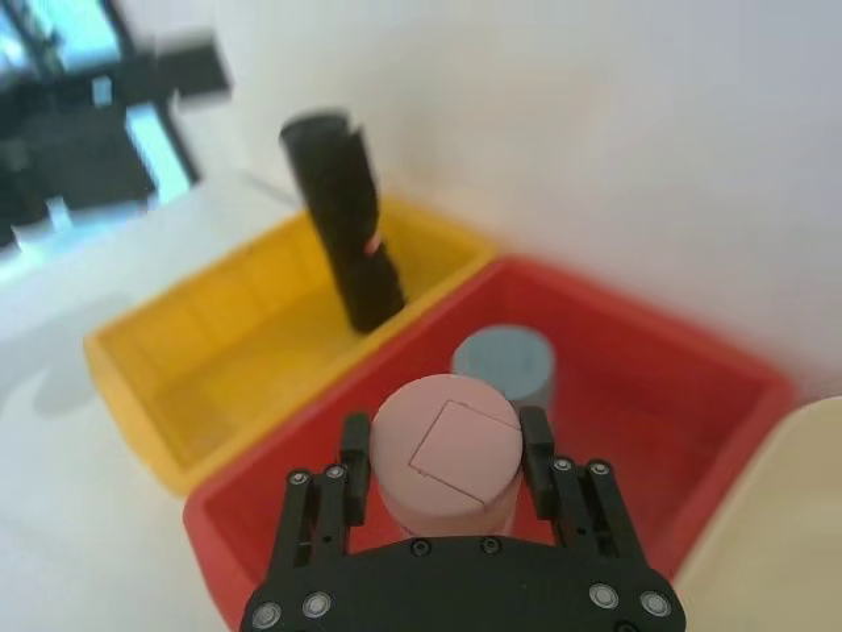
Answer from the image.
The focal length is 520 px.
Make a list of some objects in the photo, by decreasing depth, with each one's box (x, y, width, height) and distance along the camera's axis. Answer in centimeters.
yellow plastic bin: [84, 199, 411, 295], 40.7 cm
black cylinder: [280, 112, 125, 221], 30.1 cm
red plastic bin: [184, 257, 611, 371], 29.1 cm
gray cylinder: [451, 325, 104, 88], 25.5 cm
cream plastic bin: [676, 398, 166, 234], 24.5 cm

